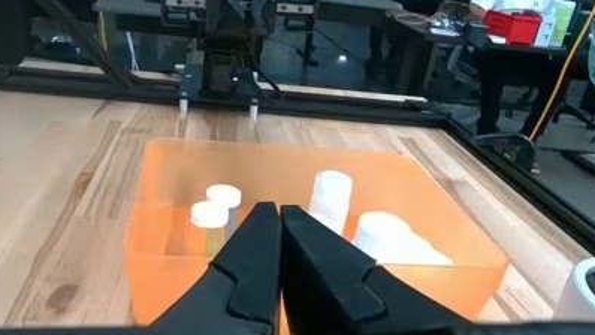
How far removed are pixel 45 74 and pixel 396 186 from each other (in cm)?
57.0

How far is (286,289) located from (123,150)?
51.0cm

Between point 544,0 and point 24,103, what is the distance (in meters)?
2.51

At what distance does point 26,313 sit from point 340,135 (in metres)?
0.49

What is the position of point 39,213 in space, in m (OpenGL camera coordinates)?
(-0.231, -0.041, -0.411)

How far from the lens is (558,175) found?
3015 mm

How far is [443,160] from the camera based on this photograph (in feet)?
2.25

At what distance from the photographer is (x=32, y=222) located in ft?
1.30

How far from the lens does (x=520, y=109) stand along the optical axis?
10.537ft

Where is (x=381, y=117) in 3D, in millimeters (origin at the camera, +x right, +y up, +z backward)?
(132, 81, -793)

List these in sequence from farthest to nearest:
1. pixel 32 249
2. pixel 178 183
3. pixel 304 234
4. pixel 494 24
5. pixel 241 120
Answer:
pixel 494 24 → pixel 241 120 → pixel 178 183 → pixel 32 249 → pixel 304 234

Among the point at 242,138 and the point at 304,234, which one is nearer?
the point at 304,234

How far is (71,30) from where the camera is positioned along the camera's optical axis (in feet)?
2.24

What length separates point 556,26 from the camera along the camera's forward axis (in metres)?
2.31

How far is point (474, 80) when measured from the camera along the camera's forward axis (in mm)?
3077

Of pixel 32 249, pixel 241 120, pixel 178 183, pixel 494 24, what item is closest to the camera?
pixel 32 249

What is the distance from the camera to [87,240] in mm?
388

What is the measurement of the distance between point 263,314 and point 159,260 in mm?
247

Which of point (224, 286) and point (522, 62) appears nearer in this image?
point (224, 286)

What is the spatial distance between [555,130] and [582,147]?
0.18m

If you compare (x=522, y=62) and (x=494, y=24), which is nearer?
(x=494, y=24)

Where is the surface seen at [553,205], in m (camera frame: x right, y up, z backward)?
(0.280, -0.041, -0.573)

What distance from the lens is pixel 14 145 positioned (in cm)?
51.9
